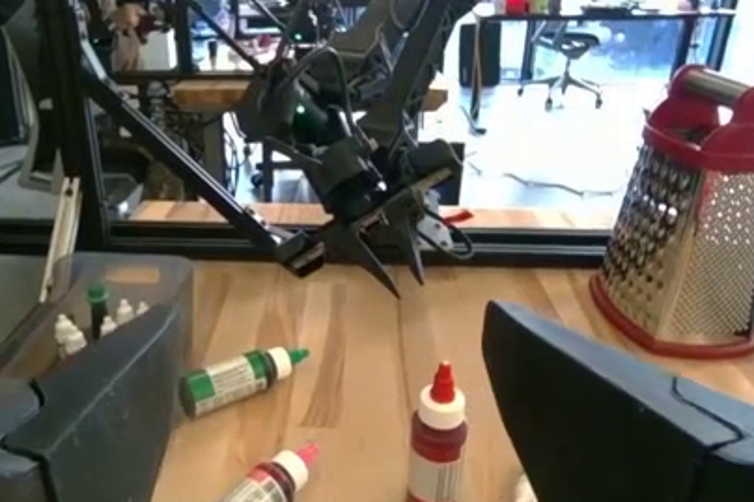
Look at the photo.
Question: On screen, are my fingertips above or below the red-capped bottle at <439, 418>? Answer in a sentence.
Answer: The fingertips appear above the red-capped bottle at <439, 418> in the image.

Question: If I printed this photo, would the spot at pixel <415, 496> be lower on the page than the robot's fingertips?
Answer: Yes.

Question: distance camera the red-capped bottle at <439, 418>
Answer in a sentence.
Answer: The range from the camera to the red-capped bottle at <439, 418> is 36.6 cm.

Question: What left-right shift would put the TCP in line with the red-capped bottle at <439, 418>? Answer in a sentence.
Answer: Laterally, the red-capped bottle at <439, 418> lies away from the gripper tips by 8.0 cm right.

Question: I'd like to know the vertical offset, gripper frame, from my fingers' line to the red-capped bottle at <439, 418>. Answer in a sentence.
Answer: The up/down move of the end effector in its own frame that lines it up with the red-capped bottle at <439, 418> is 18.0 cm down.

